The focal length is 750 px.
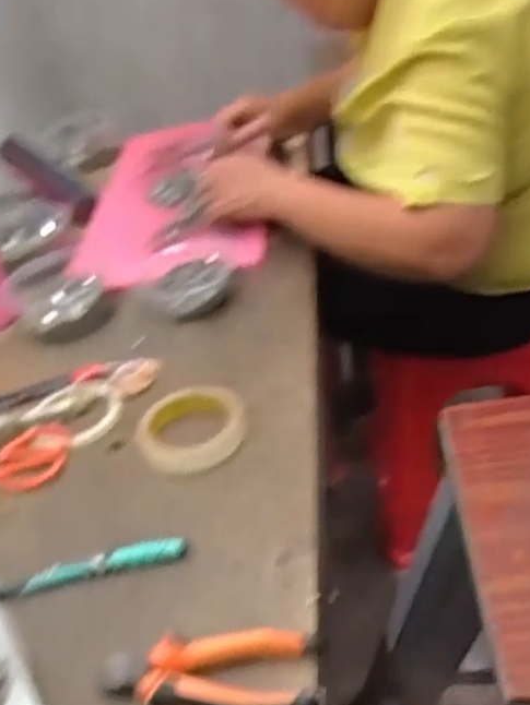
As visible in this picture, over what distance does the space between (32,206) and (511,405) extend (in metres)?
0.712

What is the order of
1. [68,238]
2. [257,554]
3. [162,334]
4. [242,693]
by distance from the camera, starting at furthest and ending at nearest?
1. [68,238]
2. [162,334]
3. [257,554]
4. [242,693]

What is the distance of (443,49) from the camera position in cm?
83.7

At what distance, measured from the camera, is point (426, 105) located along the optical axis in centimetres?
82.9

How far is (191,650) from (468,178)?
57.6cm

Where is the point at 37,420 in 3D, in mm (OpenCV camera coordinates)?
(-225, 68, 724)

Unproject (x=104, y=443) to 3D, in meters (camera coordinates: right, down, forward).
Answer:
(-0.155, 0.088, 0.706)

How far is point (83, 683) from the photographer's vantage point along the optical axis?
0.465 m

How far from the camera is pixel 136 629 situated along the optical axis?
54.0 centimetres

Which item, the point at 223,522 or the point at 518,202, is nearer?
the point at 223,522

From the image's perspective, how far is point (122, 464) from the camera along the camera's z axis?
2.201ft

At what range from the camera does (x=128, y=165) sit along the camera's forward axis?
52.31 inches

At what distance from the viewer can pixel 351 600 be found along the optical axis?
1.329 meters

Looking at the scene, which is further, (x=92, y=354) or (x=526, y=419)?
(x=92, y=354)

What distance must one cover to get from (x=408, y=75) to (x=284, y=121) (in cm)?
33.9

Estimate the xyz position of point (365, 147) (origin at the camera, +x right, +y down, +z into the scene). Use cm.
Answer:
(12.1, -24.6, 94.9)

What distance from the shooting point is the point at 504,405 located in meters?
0.696

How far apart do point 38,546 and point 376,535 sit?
0.865m

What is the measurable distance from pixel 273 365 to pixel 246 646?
444 mm

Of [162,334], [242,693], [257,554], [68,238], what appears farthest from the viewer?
[68,238]

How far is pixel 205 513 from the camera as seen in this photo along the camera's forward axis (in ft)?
1.918

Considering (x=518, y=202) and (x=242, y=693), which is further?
(x=518, y=202)

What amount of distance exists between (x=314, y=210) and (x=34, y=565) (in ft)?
1.772
